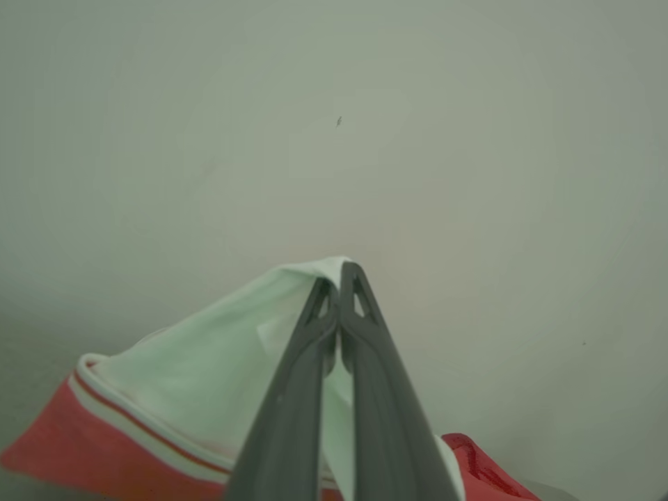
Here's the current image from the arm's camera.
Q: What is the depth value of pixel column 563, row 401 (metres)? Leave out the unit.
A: 0.607
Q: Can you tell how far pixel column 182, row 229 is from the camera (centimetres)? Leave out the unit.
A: 34.4
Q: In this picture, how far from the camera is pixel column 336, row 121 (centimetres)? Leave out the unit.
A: 35.3
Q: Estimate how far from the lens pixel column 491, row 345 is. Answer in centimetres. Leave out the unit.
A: 51.0
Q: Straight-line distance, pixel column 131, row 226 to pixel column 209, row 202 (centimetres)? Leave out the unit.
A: 7.8
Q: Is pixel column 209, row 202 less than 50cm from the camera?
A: Yes
